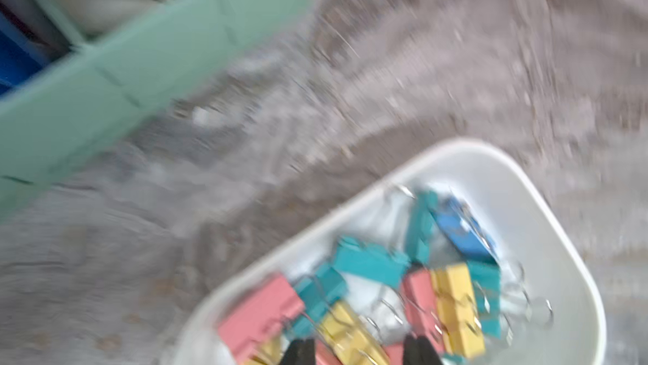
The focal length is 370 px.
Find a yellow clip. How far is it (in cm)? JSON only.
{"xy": [453, 287], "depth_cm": 24.0}
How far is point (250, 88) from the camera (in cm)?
29.9
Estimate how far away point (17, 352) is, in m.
0.23
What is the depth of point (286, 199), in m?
0.28
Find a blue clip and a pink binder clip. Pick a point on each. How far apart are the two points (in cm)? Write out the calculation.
Blue clip: at (365, 260), depth ≈ 25.7 cm
Pink binder clip: at (270, 308), depth ≈ 23.9 cm
Offset in the image plane ≈ 6.6 cm
Depth offset = 25.7 − 23.9 = 1.8 cm
Total distance = √(offset in the image plane² + depth offset²) = √(6.6² + 1.8²) = 6.8 cm
